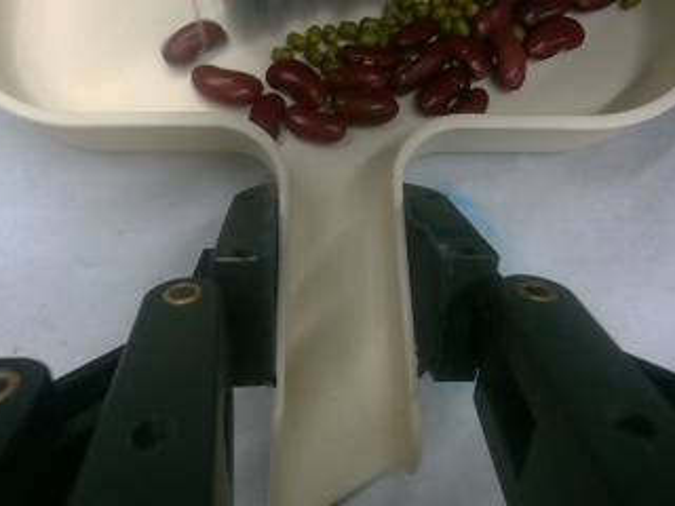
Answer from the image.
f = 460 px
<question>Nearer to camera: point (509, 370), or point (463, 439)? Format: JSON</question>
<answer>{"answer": "point (509, 370)"}</answer>
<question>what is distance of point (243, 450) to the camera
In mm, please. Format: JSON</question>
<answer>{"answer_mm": 94}</answer>
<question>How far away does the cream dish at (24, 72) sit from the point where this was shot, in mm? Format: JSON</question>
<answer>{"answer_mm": 104}</answer>
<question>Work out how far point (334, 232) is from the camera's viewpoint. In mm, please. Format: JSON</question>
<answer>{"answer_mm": 102}</answer>
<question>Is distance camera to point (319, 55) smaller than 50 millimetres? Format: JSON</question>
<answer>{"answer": false}</answer>
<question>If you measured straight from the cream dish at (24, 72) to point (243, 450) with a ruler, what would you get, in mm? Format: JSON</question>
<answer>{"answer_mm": 101}</answer>
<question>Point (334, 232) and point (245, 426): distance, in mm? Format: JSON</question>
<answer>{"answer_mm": 46}</answer>
